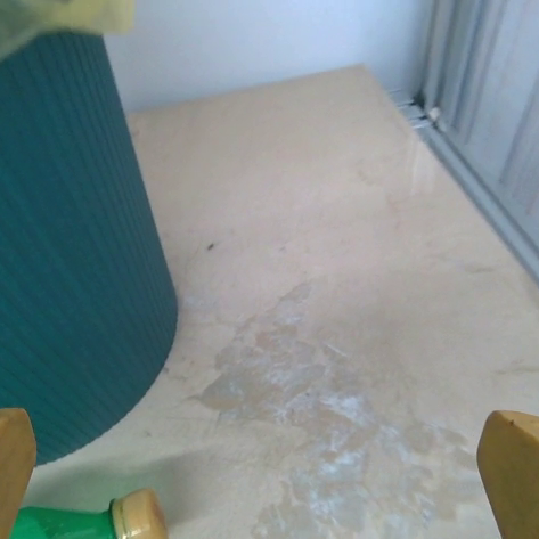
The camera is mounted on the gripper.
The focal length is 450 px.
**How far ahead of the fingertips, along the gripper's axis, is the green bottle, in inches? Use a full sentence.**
The green bottle lies ahead of the gripper tips, along the gripper axis, by 2.4 inches.

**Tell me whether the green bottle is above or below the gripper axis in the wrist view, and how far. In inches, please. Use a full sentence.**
Seen from the wrist camera, the green bottle sits off the gripper axis vertically, at 4.7 inches down.

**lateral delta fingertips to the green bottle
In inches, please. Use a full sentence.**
Measured sideways from the fingers, the position of the green bottle is 2.2 inches left.

